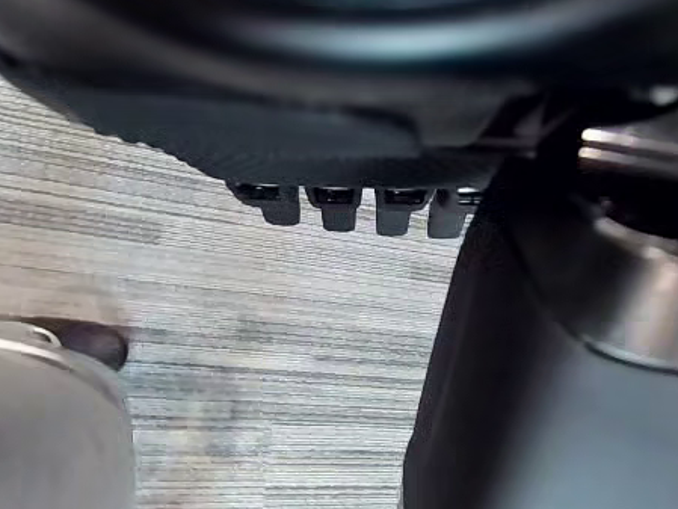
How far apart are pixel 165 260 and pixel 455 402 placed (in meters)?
0.518

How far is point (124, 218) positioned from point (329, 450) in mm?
356

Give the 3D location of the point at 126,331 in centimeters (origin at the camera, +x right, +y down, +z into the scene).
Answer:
(-22.9, 8.4, 50.7)

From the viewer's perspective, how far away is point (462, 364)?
1.92 inches

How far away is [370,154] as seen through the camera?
0.063 metres

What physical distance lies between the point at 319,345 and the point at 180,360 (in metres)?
0.157

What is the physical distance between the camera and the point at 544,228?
0.042 m

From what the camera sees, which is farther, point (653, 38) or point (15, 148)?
point (15, 148)

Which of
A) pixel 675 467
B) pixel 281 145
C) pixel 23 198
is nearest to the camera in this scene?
pixel 675 467

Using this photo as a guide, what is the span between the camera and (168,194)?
53.5 cm

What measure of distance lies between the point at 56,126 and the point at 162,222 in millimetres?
146

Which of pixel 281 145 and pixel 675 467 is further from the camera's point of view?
pixel 281 145

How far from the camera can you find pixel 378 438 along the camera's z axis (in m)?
0.551

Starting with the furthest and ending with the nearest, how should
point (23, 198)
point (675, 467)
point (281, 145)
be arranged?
point (23, 198)
point (281, 145)
point (675, 467)

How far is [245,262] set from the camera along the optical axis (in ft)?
1.787

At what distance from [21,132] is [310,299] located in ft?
1.158

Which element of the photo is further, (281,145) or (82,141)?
(82,141)

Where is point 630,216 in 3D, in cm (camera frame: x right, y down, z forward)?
(2.8, -0.4, 4.1)

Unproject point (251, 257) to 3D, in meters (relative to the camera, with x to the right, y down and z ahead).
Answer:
(-0.104, 0.005, 0.547)

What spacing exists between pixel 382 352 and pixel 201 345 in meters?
0.217

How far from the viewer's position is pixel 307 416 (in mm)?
537

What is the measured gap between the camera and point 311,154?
64 millimetres

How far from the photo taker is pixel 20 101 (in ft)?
1.686
